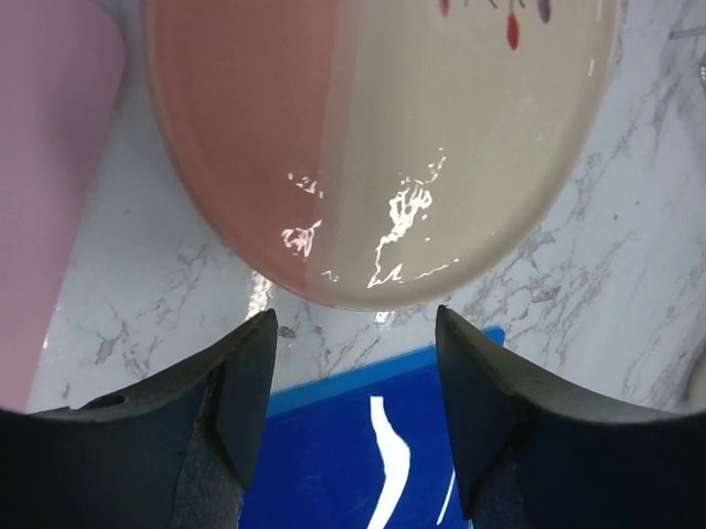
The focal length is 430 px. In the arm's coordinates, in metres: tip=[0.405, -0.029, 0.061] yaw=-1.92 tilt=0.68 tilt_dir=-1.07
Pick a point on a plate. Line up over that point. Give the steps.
Plate: pixel (371, 148)
Going straight down, the gripper lands at: (311, 278)
Error right in the picture ≈ 0.031 m
Error up in the picture ≈ 0.051 m
Picture right, in the arm's axes = (cos(yaw), sin(yaw)) = (cos(-1.92), sin(-1.92)) = (-0.342, -0.940)
Picture up, in the arm's axes = (-sin(yaw), cos(yaw)) = (0.940, -0.342)
Move = error right × picture right + error up × picture up = 0.031 × (-0.342, -0.940) + 0.051 × (0.940, -0.342) = (0.037, -0.047) m
Target = tip + move = (0.405, -0.029) + (0.037, -0.047) = (0.442, -0.076) m
Length of the move = √(0.037² + (-0.047)²) = 0.060 m
Lined up already (within 0.02 m)? 0.060 ≥ 0.02, so no
